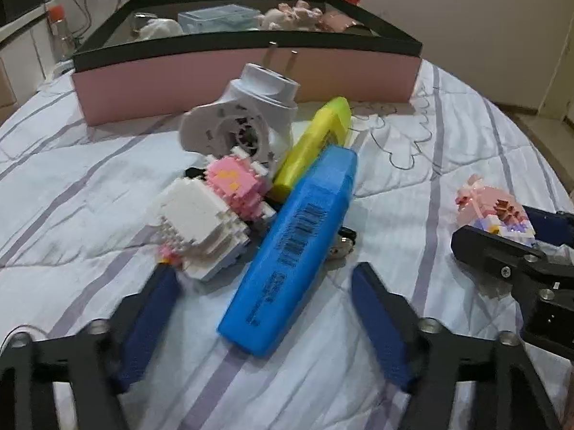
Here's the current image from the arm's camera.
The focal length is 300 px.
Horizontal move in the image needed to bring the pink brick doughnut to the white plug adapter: left.
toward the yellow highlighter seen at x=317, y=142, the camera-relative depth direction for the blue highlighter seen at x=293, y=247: farther
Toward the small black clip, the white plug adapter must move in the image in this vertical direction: down.
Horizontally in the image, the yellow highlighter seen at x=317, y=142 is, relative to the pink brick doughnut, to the left.
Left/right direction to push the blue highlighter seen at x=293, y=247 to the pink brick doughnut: right.
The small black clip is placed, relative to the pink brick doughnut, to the left in this shot.
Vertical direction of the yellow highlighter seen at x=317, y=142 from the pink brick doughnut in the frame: up
